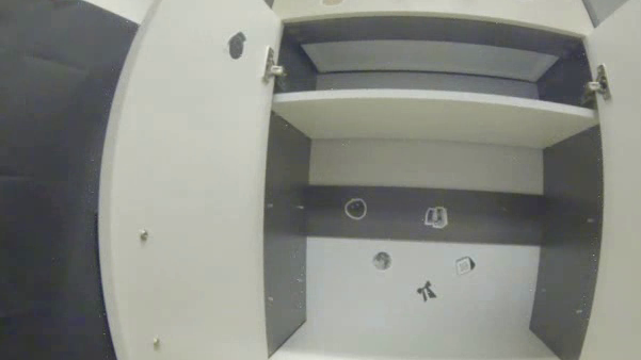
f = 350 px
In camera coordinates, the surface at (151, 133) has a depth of 25.7 cm.
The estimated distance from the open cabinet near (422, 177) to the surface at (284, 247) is 32.2 cm.
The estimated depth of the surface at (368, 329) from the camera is 62.7 cm.
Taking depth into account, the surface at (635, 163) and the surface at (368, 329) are 59.2 cm apart.
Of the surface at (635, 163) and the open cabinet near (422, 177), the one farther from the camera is the open cabinet near (422, 177).
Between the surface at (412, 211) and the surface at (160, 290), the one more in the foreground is the surface at (160, 290).
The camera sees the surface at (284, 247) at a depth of 58.8 cm.
